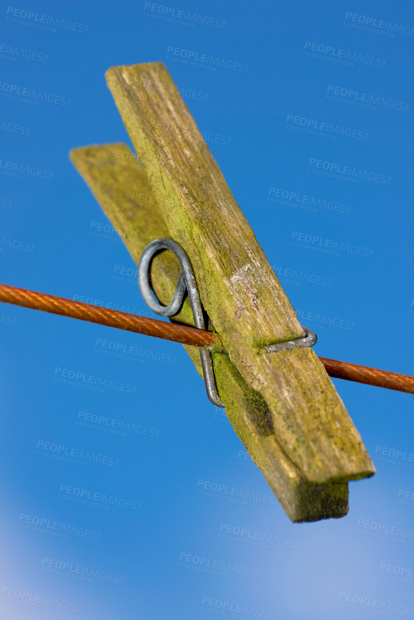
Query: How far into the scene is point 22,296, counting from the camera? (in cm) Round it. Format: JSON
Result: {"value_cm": 11}
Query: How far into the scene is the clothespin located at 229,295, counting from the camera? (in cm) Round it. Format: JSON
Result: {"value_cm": 12}
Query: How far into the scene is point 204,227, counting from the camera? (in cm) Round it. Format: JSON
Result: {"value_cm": 12}
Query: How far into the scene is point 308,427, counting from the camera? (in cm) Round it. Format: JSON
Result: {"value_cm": 11}
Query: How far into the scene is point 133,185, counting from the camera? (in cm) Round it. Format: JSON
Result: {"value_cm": 16}
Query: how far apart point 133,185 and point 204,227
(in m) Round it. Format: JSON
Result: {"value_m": 0.04}
